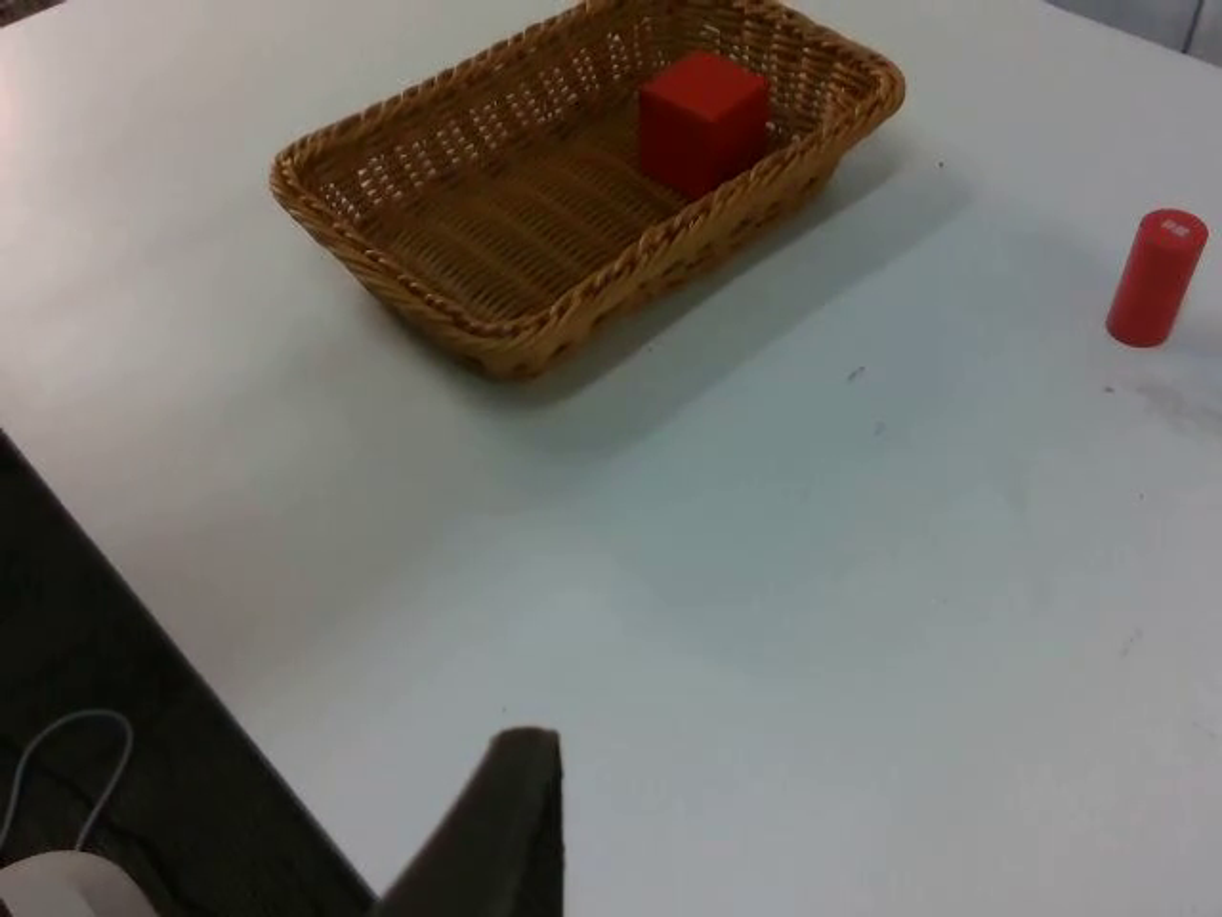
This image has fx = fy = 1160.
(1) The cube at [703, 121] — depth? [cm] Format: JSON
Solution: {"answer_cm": 58.1}
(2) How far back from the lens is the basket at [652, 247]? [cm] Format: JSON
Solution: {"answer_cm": 53.2}
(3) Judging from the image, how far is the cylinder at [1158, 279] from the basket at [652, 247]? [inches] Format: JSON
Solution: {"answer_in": 8.9}
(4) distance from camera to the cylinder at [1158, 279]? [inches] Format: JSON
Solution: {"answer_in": 20.5}
